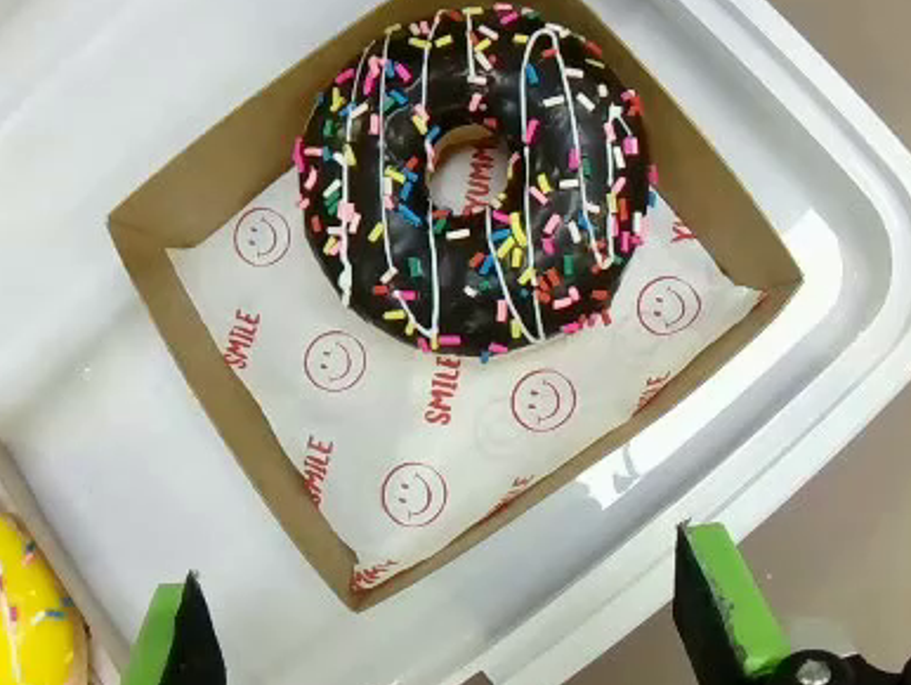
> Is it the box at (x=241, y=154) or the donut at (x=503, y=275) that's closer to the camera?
donut
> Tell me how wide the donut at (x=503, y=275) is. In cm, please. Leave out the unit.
8.9
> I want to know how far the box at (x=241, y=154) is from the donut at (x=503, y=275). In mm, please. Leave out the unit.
86
